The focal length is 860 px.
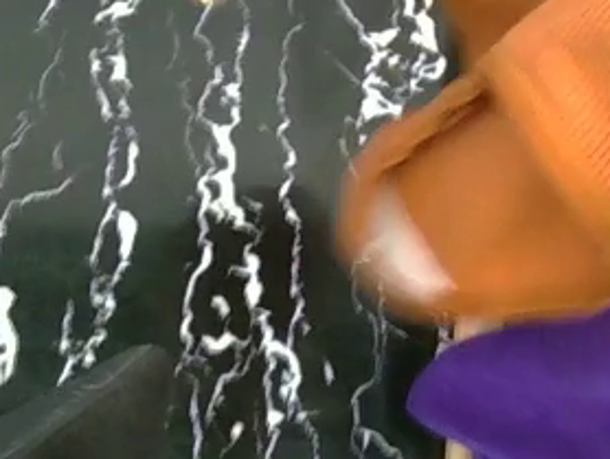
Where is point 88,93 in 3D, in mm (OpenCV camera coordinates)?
(-120, -76, 501)

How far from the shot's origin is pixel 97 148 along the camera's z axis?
49.1 cm

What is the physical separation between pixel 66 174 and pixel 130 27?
0.101m

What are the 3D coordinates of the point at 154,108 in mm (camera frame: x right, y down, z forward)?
(-84, -69, 506)

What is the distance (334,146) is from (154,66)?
0.114 metres

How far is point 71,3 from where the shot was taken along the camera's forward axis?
0.518 metres

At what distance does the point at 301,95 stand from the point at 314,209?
0.075 meters

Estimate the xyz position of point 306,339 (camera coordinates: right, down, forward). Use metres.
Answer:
(0.002, 0.061, 0.478)

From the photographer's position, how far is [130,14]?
1.721ft

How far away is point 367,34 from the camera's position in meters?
0.558

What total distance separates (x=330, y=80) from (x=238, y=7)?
2.83 inches

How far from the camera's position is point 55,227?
1.541ft

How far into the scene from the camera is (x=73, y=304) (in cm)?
45.8

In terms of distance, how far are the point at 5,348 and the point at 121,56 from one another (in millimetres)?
179

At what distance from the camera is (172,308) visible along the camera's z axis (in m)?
0.468

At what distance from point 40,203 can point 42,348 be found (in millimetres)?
78

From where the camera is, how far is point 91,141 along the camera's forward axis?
0.491m

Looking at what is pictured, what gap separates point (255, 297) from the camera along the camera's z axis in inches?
18.89
